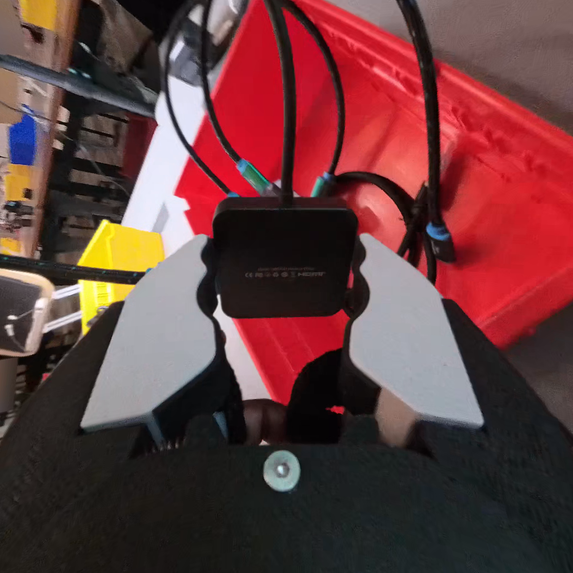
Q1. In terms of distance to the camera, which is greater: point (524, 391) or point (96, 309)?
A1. Looks like point (96, 309).

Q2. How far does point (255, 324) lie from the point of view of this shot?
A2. The depth is 26.5 cm.

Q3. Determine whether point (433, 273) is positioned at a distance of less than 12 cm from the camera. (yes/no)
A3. No.

